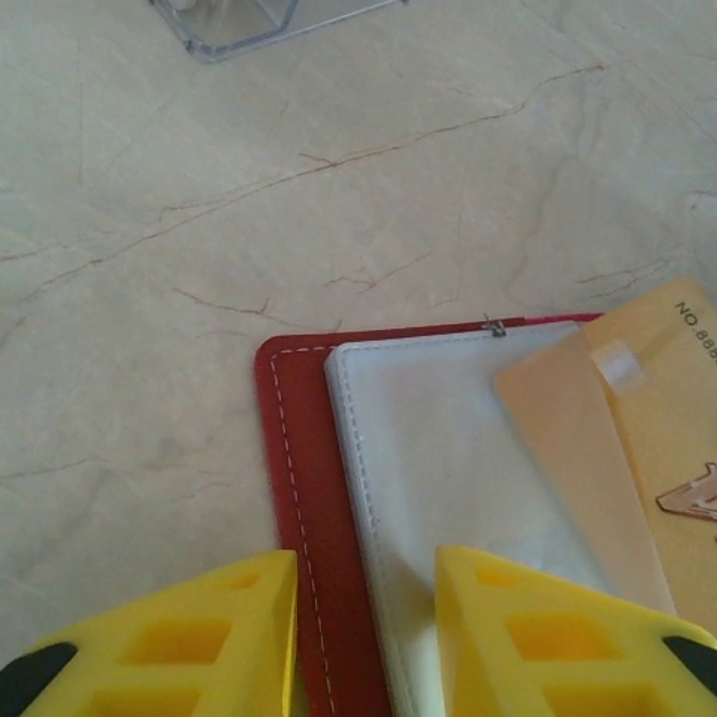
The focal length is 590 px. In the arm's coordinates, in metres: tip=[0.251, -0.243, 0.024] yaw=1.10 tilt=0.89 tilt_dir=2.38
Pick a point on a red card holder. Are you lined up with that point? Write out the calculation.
Red card holder: pixel (341, 657)
Where the gripper would land if lowered vertically: (360, 582)
Offset right in the picture ≈ -0.002 m
Offset up in the picture ≈ -0.011 m
Picture right, in the arm's axes = (cos(yaw), sin(yaw)) = (cos(1.10), sin(1.10)) = (0.454, 0.891)
Picture up, in the arm's axes = (-sin(yaw), cos(yaw)) = (-0.891, 0.454)
Move = offset right * picture right + offset up * picture up = -0.002 * (0.454, 0.891) + (-0.011) * (-0.891, 0.454) = (0.009, -0.007) m
New position = tip + move = (0.251, -0.243) + (0.009, -0.007) = (0.260, -0.250) m
Length of the move = sqrt(0.009^2 + (-0.007)^2) = 0.011 m
Lined up (within 0.02 m)? 0.011 < 0.02, so yes
